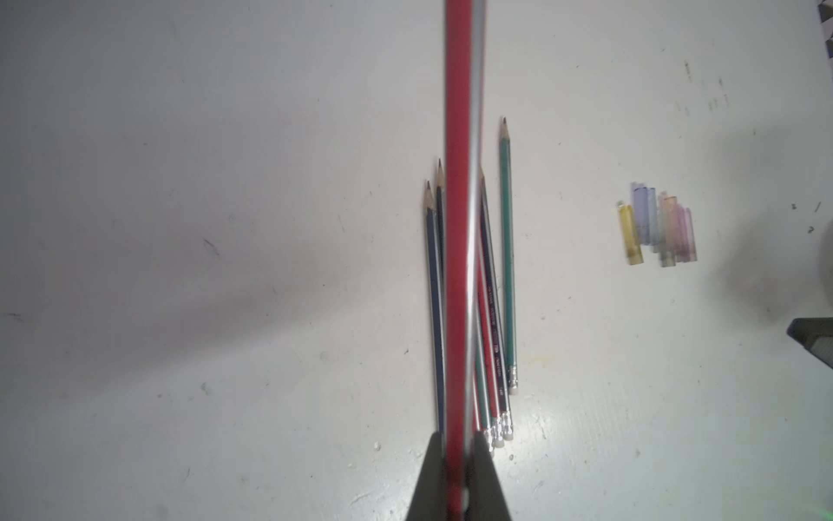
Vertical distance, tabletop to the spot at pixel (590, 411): 0 millimeters.
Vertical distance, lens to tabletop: 188 millimeters.
